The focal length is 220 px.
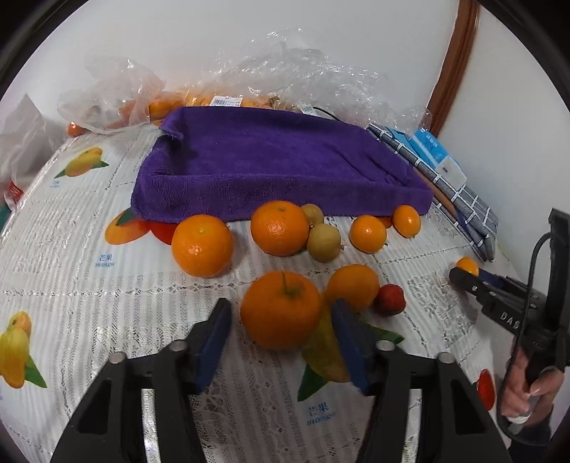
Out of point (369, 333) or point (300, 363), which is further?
point (300, 363)

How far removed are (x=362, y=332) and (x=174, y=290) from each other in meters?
0.110

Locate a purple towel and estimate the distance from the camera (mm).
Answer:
[271,160], 244 mm

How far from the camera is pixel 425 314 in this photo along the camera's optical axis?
0.152 metres

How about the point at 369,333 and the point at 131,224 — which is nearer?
the point at 369,333

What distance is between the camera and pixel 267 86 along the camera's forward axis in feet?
1.175

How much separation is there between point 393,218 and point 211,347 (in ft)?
0.726

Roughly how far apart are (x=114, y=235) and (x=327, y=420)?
0.637 ft

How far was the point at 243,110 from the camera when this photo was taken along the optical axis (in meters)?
0.282

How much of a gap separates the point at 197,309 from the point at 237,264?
4.3cm

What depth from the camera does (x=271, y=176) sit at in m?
0.160

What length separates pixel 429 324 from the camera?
0.145m

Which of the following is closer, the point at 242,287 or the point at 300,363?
the point at 300,363

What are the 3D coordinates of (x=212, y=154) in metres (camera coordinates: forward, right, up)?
(0.228, -0.080, 0.107)

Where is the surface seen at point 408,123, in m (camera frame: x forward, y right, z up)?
(0.506, 0.386, 0.376)

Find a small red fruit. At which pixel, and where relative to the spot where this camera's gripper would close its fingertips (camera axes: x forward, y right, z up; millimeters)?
(389,299), offset (4, 75, -1)

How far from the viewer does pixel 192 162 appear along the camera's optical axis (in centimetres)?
20.8

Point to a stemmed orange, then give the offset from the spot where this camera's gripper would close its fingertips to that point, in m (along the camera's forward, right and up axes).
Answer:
[280,309], offset (-0.034, 0.000, 0.007)

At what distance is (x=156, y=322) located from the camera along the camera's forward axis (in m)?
0.107

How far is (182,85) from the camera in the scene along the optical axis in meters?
0.326
